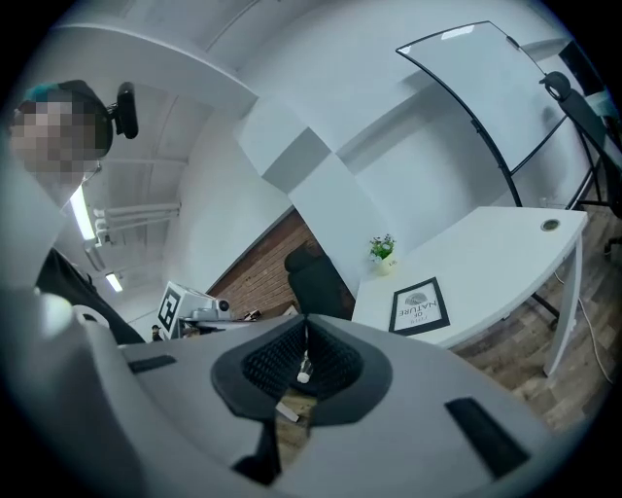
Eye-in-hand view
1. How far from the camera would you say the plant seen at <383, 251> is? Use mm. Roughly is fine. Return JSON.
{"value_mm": 649}
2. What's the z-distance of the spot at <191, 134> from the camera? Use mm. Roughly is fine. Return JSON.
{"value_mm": 1284}
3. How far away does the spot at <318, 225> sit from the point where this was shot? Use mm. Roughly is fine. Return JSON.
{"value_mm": 925}
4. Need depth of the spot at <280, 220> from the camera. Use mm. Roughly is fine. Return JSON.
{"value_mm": 1159}
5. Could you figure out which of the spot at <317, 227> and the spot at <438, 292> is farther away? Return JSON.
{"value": "spot at <317, 227>"}
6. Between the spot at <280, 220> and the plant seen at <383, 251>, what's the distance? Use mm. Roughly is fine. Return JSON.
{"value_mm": 808}
